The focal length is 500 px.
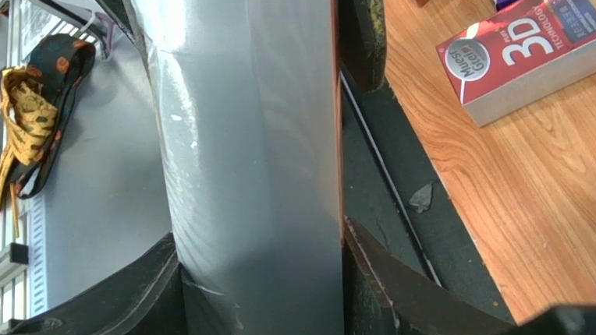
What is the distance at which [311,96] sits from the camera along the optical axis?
98mm

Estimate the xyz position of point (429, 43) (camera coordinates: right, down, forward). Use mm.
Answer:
(108, -103, 425)

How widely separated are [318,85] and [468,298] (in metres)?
0.299

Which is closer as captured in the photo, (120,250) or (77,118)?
(120,250)

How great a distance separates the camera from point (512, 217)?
1.139ft

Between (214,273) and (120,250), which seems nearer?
(214,273)

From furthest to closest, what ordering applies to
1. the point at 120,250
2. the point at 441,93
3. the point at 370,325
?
the point at 120,250 → the point at 441,93 → the point at 370,325

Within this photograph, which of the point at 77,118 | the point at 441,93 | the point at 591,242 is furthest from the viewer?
the point at 77,118

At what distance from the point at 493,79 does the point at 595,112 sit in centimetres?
6.8

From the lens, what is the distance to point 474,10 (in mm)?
410

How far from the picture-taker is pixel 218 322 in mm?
110

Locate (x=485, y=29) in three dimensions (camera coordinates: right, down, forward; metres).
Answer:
(0.130, -0.096, 0.357)

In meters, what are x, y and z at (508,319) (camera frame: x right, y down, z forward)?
(0.135, 0.098, 0.332)

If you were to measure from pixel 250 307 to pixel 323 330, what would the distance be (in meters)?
0.018

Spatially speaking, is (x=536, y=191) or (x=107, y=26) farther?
(x=107, y=26)

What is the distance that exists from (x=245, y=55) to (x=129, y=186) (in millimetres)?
544

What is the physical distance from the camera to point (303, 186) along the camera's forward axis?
0.103 m

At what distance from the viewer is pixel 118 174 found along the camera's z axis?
2.031ft

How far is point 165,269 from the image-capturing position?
9.9cm

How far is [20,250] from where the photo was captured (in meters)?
0.676

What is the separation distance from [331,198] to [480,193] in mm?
285

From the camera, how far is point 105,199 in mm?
618

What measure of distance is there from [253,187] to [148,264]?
1.07 inches
